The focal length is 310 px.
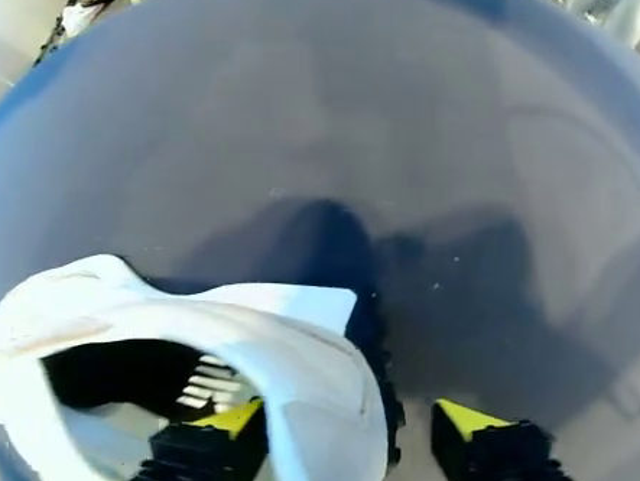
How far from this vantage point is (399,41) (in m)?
0.172

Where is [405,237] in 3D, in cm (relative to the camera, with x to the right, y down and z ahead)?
(4.6, -0.2, 16.1)

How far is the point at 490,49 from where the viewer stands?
6.65 inches

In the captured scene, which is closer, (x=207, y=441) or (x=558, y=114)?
(x=207, y=441)

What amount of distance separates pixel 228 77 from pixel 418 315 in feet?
0.625

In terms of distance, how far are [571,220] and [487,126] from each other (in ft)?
0.280

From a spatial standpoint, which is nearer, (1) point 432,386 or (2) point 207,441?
(2) point 207,441

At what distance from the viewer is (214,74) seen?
178mm

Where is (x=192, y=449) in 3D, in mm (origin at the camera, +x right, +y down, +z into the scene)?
(-39, 58, 67)

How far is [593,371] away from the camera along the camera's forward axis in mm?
142

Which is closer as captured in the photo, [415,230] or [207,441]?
[207,441]

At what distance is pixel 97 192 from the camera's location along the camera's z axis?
6.99 inches

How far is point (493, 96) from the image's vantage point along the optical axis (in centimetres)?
16.5

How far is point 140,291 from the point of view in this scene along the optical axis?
6.48 inches

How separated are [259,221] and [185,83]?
4.72 inches

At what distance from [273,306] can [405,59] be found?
0.569 feet

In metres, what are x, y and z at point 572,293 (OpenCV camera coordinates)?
(0.167, 0.029, 0.150)

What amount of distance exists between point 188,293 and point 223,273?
2.6 cm

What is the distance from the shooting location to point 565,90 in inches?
6.42

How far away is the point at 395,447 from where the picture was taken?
149 mm

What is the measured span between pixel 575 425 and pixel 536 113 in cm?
23.8
